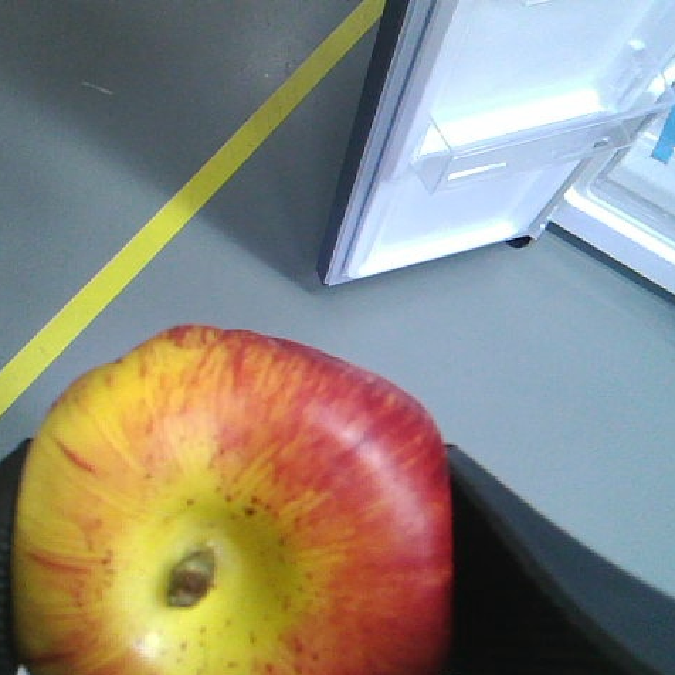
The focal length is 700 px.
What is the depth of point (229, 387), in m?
0.101
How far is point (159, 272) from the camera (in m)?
1.234
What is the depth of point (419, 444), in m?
0.100
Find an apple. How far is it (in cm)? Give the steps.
Pixel: (234, 509)
Opposite edges: (17, 503), (450, 503)
Size in pixels = 450 − 17 = 433 px
Real size ≈ 6.1 cm
Distance from the camera = focal length × real size / size in pixels = 700 × 6.1 / 433 = 9.9 cm
